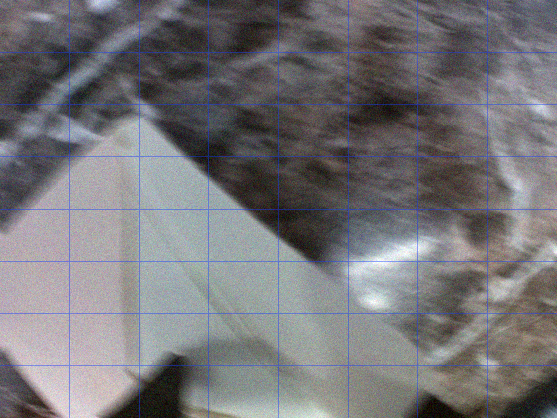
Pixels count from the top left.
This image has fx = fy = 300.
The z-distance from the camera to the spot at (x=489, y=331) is 4.1 inches.
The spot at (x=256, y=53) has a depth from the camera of 3.3 inches.
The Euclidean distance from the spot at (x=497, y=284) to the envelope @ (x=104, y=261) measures 6.1 inches.
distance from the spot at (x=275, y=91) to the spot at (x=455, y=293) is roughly 3.9 inches
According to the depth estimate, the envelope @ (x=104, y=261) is 3.4 inches from the camera.
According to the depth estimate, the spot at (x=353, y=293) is 3.8 inches from the camera.
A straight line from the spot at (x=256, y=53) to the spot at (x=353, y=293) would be 3.3 inches long.
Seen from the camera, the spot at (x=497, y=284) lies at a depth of 4.0 inches.
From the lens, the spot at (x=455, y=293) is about 3.9 inches away.
